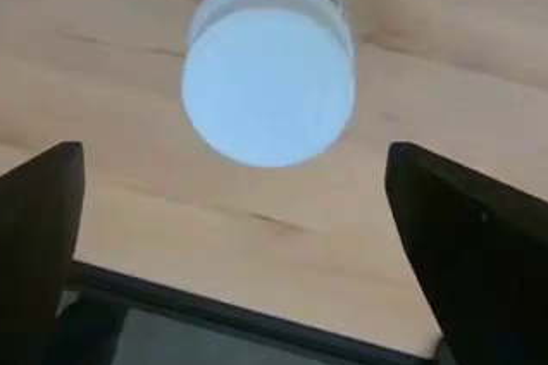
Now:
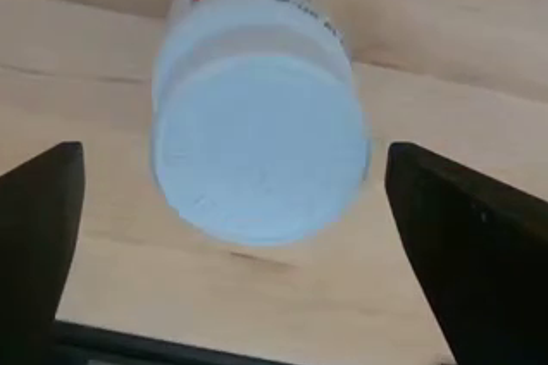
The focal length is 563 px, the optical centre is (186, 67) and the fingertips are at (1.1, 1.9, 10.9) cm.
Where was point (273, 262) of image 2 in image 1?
[290, 225]
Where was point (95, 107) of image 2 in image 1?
[140, 75]
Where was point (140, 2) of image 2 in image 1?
out of view
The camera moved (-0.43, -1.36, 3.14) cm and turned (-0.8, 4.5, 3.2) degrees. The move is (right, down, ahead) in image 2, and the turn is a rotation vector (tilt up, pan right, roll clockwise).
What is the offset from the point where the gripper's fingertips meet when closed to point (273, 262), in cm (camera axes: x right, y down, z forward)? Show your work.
In image 1: (290, 225)
Lens distortion: small
Without the rotation = (290, 225) rotated by (0.8, -4.5, -3.2) degrees = (253, 210)
Shift in y = 210 − 262 = -52 px
Pixels from centre = 210 − 67 = 143 px
Depth = (focal length × move down − pixels from centre × move ahead) ÷ shift = (563 × (-1.36) − 143 × 3.14) ÷ (-52) = (-765.68 − 449.02) ÷ (-52) = -1214.7 ÷ (-52) = 23.4 cm
Right of the camera = (x − centre x) × depth ÷ focal length = (273 − 186) × 23.4 ÷ 563 = 3.6 cm
Down from the camera = (y − centre y) × depth ÷ focal length = (262 − 67) × 23.4 ÷ 563 = 8.1 cm
Offset = (right, down, depth) − fingertips = (3.6, 8.1, 23.4) − (1.1, 1.9, 10.9) = (2.5, 6.2, 12.5) cm
Between the fingers? no
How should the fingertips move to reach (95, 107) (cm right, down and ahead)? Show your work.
In image 1: (140, 75)
Lens distortion: small
Without the rotation = (140, 75) rotated by (0.8, -4.5, -3.2) degrees = (95, 71)
Shift in y = 71 − 107 = -36 px
Pixels from centre = 71 − 67 = 4 px
Depth = (focal length × move down − pixels from centre × move ahead) ÷ shift = (563 × (-1.36) − 4 × 3.14) ÷ (-36) = (-765.68 − 12.56) ÷ (-36) = -778.24 ÷ (-36) = 21.6 cm
Right of the camera = (x − centre x) × depth ÷ focal length = (95 − 186) × 21.6 ÷ 563 = -3.5 cm
Down from the camera = (y − centre y) × depth ÷ focal length = (107 − 67) × 21.6 ÷ 563 = 1.5 cm
Offset = (right, down, depth) − fingertips = (-3.5, 1.5, 21.6) − (1.1, 1.9, 10.9) = (-4.6, -0.4, 10.7) cm
Between the fingers? no
